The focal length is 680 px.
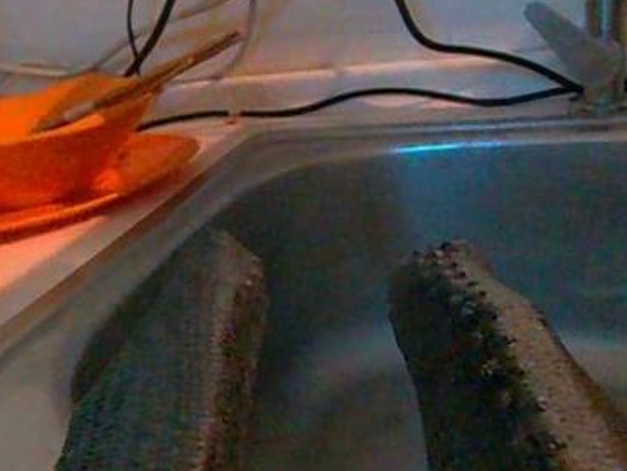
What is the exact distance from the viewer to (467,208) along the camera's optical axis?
1.594 ft

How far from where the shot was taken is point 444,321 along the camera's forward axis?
8.5 cm

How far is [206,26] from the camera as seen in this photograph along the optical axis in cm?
57.6

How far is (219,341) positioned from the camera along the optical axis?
0.237ft

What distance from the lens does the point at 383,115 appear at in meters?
0.541

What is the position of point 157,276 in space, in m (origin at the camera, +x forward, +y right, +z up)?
(0.353, -0.083, -0.021)

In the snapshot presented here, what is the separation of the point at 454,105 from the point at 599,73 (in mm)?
119

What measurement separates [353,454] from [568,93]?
1.006 feet

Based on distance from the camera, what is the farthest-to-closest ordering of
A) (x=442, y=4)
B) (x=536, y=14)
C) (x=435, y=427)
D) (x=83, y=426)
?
(x=442, y=4) > (x=536, y=14) > (x=435, y=427) > (x=83, y=426)

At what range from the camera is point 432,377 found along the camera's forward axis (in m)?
0.089

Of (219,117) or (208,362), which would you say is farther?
(219,117)

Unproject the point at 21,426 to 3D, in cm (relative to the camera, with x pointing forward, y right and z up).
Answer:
(22.8, -10.1, -6.5)

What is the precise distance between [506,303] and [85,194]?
416 mm

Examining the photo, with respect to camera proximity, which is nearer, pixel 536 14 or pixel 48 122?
pixel 536 14

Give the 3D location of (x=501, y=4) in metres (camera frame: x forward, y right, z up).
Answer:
(0.504, 0.140, 0.173)

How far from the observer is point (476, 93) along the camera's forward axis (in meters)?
0.532

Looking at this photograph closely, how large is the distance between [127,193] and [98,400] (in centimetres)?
38.3

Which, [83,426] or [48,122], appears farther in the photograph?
[48,122]

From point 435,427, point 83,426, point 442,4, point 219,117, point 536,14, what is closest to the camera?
point 83,426

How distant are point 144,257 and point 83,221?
0.084 metres

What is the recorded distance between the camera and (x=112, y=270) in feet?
1.136

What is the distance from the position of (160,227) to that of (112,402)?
0.341 metres

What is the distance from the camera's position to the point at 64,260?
1.202 ft
